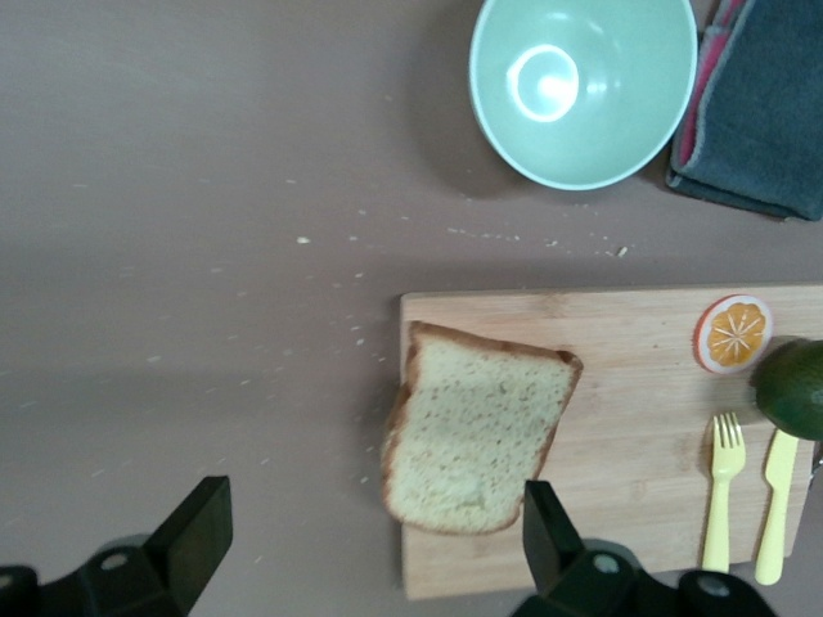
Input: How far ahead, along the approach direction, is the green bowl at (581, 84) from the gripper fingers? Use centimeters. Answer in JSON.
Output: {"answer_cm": 14.4}
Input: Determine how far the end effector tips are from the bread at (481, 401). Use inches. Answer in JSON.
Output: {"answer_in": 6.4}
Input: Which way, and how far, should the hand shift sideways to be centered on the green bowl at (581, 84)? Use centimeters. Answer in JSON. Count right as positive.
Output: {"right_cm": 10.9}
